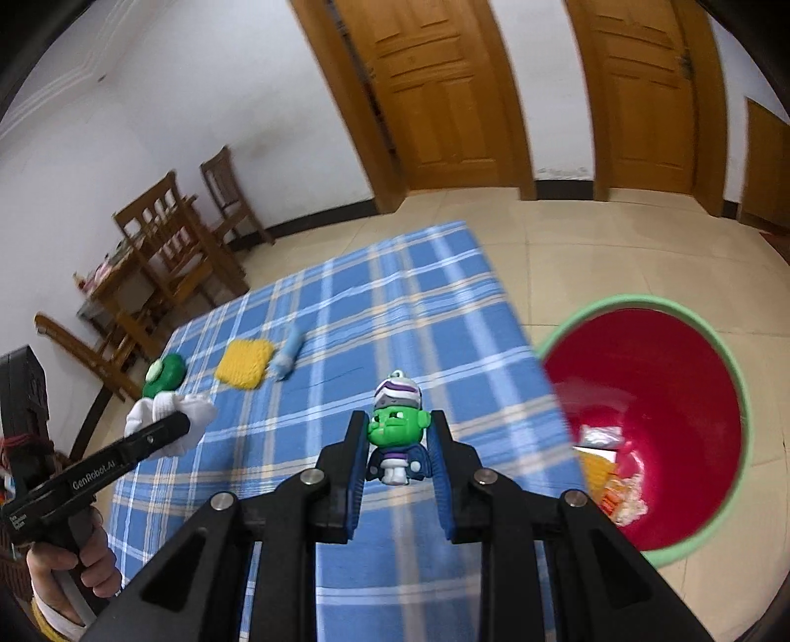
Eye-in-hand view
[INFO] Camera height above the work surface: 0.191 metres
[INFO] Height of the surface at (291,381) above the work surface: 0.000 metres
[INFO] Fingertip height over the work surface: 0.077 metres
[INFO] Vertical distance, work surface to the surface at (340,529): 0.121 metres
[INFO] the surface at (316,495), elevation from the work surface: 0.121 metres
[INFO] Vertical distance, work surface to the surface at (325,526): 0.122 metres
